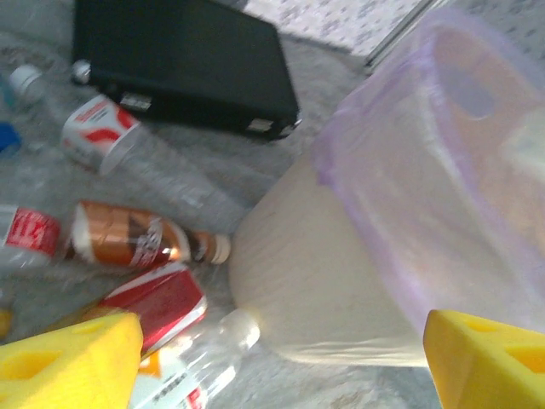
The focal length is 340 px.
Prompt: Where along the depth axis is the flat black box at [183, 60], counting from the camera?
(A) 41.9 cm (B) 24.4 cm (C) 14.3 cm (D) 8.3 cm
Response: A

Prompt: Along the viewing direction, how far away is the point at [83, 72]?
(A) 102.3 cm (B) 59.3 cm (C) 34.3 cm (D) 19.9 cm
Response: C

Prompt: I need to know if the point at [490, 331] is closer than 10 cm to the camera.
(A) No (B) Yes
Response: B

Prompt: Let me know the depth of the point at [270, 105].
(A) 13.8 cm (B) 25.5 cm (C) 46.8 cm
Response: C

Prompt: Is it the case that the point at [487, 344] is closer to the camera than the point at [394, 216]?
(A) No (B) Yes
Response: B

Prompt: From where this photo was taken, how far away is the point at [410, 156]?
(A) 30.3 cm (B) 9.9 cm (C) 17.3 cm (D) 53.0 cm
Response: C

